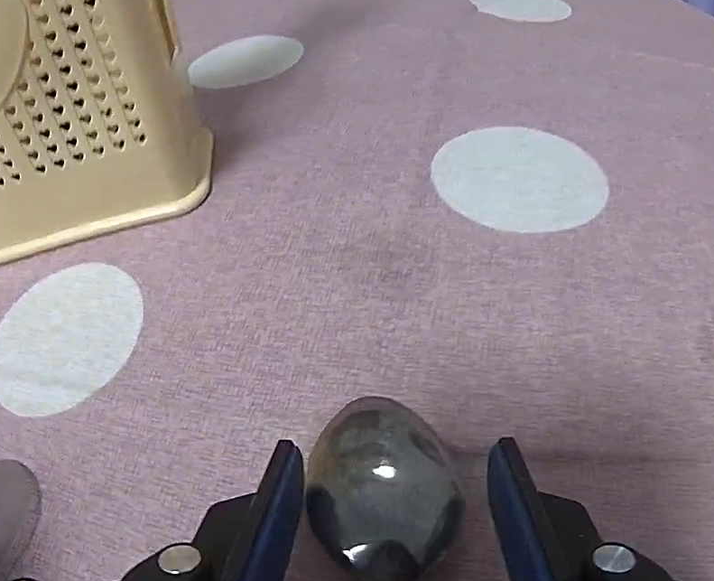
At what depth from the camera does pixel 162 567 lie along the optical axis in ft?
0.240

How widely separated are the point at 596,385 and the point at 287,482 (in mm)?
94

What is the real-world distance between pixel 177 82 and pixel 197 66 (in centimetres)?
13.3

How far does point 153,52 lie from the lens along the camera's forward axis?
6.72 inches

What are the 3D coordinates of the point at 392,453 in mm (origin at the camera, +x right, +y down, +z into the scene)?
(7, 34, 114)

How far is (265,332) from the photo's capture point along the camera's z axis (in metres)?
0.173

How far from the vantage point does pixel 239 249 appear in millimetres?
199

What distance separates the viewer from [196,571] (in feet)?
0.239

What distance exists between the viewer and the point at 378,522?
0.351ft

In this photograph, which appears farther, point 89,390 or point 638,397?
point 89,390

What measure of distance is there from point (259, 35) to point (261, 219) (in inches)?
7.39

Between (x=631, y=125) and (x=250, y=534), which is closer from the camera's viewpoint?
(x=250, y=534)

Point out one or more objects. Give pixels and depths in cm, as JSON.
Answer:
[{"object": "metal spoon", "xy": [385, 490], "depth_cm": 10.8}, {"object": "cream perforated utensil holder", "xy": [6, 92], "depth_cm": 15.9}]

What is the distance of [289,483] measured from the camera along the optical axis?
0.342ft

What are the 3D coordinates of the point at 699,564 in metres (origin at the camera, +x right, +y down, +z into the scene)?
(0.086, 0.069, 0.108)

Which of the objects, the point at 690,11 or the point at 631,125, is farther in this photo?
the point at 690,11

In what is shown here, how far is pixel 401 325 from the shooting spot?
16.9cm

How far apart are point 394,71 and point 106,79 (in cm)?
15.6
